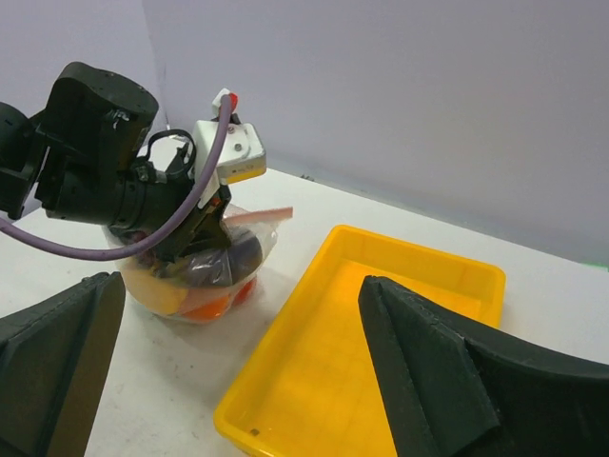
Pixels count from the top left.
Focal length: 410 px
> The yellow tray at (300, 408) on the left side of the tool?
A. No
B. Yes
A
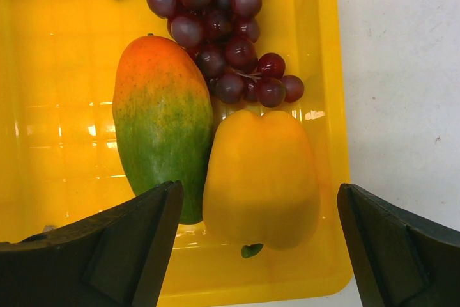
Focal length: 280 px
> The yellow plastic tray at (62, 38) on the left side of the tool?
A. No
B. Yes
B
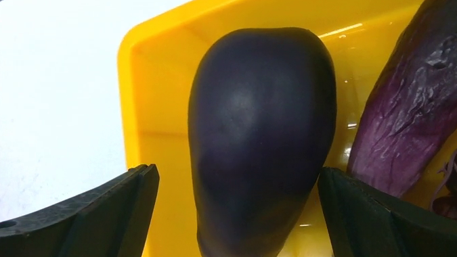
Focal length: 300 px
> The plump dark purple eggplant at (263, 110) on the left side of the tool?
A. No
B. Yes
A
